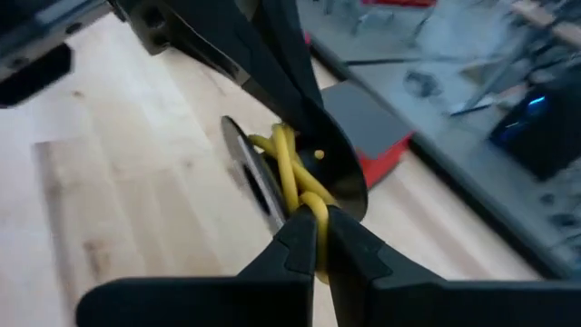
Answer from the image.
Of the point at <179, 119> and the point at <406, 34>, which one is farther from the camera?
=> the point at <406, 34>
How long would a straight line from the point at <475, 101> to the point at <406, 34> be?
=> 139 centimetres
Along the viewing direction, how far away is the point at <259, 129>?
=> 32 centimetres
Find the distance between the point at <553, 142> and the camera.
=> 183 centimetres
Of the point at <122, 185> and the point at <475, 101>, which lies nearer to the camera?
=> the point at <122, 185>
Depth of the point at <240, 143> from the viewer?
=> 13 centimetres
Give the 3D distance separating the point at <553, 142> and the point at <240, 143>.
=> 238 centimetres
